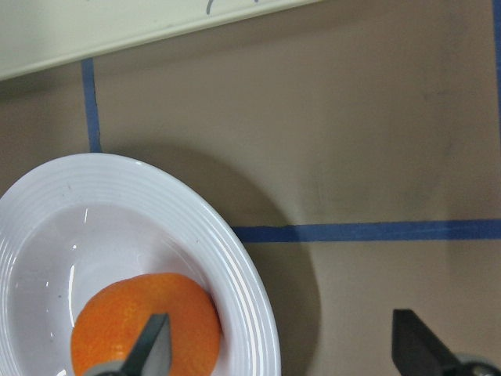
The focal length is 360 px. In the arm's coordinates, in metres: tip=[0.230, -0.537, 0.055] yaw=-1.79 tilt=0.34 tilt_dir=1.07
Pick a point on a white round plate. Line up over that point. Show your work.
White round plate: pixel (91, 221)
Where the gripper would land: (302, 285)
Error right in the image ≈ -0.131 m
Error up in the image ≈ 0.037 m
Image right, in the arm's axes = (cos(yaw), sin(yaw)) = (cos(-1.79), sin(-1.79)) = (-0.217, -0.976)
Image up, in the arm's axes = (-sin(yaw), cos(yaw)) = (0.976, -0.217)
Move = error right × image right + error up × image up = -0.131 × (-0.217, -0.976) + 0.037 × (0.976, -0.217) = (0.065, 0.120) m
Target = tip + move = (0.230, -0.537) + (0.065, 0.120) = (0.295, -0.417) m
Length of the move = √(0.065² + 0.120²) = 0.136 m
Lined up already (within 0.02 m)? 0.136 ≥ 0.02, so no
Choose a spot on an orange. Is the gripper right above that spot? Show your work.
Orange: pixel (110, 323)
Where the gripper would land: (302, 285)
Error right in the image ≈ -0.080 m
Error up in the image ≈ -0.005 m
Image right, in the arm's axes = (cos(yaw), sin(yaw)) = (cos(-1.79), sin(-1.79)) = (-0.217, -0.976)
Image up, in the arm's axes = (-sin(yaw), cos(yaw)) = (0.976, -0.217)
Move = error right × image right + error up × image up = -0.080 × (-0.217, -0.976) + (-0.005) × (0.976, -0.217) = (0.012, 0.079) m
Target = tip + move = (0.230, -0.537) + (0.012, 0.079) = (0.242, -0.458) m
Length of the move = √(0.012² + 0.079²) = 0.080 m
Lined up (within 0.02 m)? 0.080 ≥ 0.02, so no
